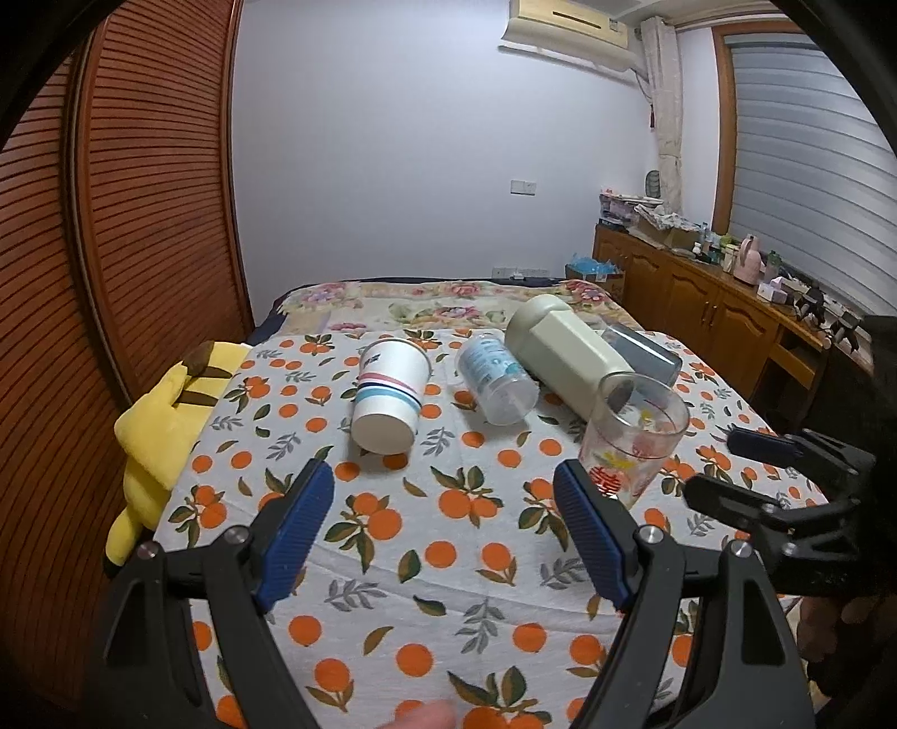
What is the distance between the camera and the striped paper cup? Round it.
27 centimeters.

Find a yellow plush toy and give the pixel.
(x=160, y=427)

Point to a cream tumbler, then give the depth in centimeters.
(x=567, y=351), 32 centimeters

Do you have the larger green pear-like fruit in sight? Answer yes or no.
No.

